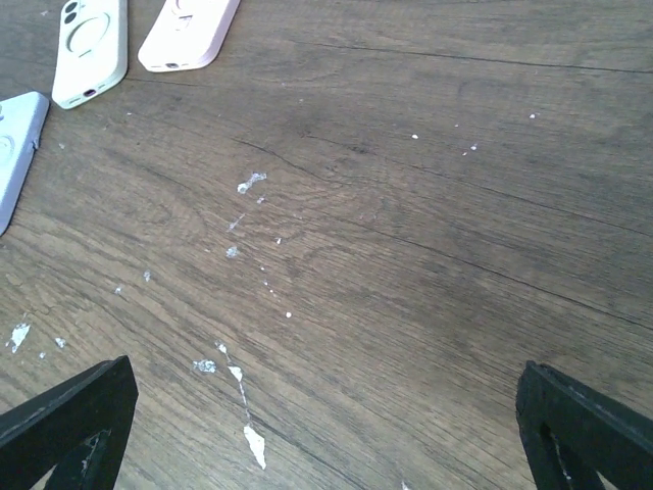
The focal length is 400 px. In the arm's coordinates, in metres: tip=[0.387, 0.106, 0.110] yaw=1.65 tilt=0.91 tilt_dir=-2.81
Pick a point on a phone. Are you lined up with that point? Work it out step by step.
Phone: pixel (92, 56)
Where the gripper would land if it went straight down: (398, 407)
Error right in the image ≈ -0.254 m
Error up in the image ≈ 0.299 m
Image right, in the arm's axes = (cos(yaw), sin(yaw)) = (cos(1.65), sin(1.65)) = (-0.079, 0.997)
Image up, in the arm's axes = (-sin(yaw), cos(yaw)) = (-0.997, -0.079)
Move = error right · image right + error up · image up = -0.254 · (-0.079, 0.997) + 0.299 · (-0.997, -0.079) = (-0.278, -0.277) m
Goal = tip + move = (0.387, 0.106) + (-0.278, -0.277) = (0.109, -0.171) m
Length of the move = √((-0.278)² + (-0.277)²) = 0.392 m
Lined up (within 0.02 m)? 0.392 ≥ 0.02, so no
